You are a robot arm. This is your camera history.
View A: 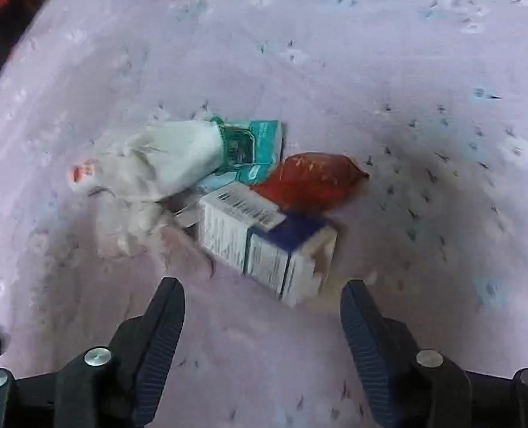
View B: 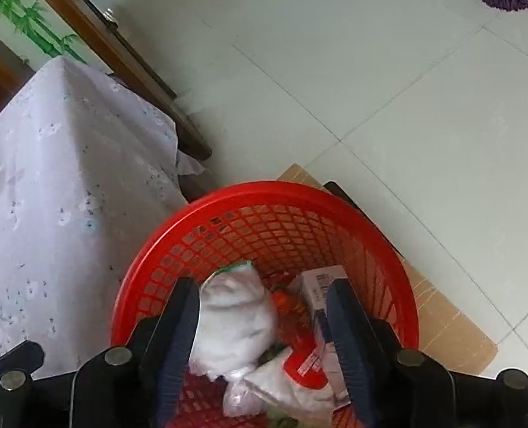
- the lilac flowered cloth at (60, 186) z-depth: 39.3 centimeters
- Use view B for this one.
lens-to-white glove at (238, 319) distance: 23.7 centimeters
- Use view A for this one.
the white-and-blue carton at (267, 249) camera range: 18.3 centimeters
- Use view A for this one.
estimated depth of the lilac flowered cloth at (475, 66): 22.1 centimeters
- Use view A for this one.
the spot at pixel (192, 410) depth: 20.6 centimeters
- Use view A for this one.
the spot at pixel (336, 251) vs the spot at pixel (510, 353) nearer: the spot at pixel (510, 353)
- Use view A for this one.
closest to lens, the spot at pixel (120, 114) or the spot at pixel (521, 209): the spot at pixel (521, 209)
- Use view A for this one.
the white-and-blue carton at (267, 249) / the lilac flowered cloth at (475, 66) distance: 20.2 centimeters
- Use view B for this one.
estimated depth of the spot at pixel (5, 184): 47.9 centimeters
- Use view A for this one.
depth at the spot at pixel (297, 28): 29.4 centimeters
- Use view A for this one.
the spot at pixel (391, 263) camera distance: 19.9 centimeters
